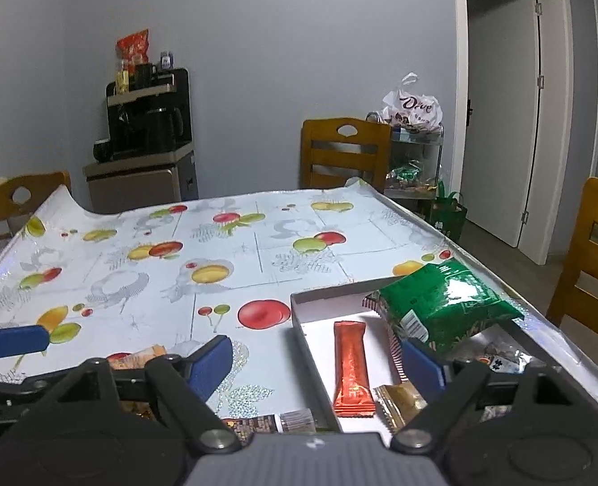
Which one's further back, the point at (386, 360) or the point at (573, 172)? The point at (573, 172).
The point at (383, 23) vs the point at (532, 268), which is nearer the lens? The point at (383, 23).
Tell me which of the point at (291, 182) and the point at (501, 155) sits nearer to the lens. The point at (291, 182).
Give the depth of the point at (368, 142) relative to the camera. Roughly 134 centimeters.
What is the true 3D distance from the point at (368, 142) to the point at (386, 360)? Roughly 120 centimeters.
